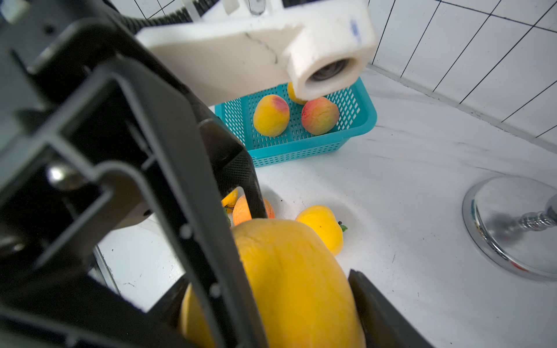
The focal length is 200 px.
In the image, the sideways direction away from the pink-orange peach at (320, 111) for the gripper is left.
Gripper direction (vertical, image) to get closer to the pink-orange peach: up.
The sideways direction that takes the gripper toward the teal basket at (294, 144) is right.
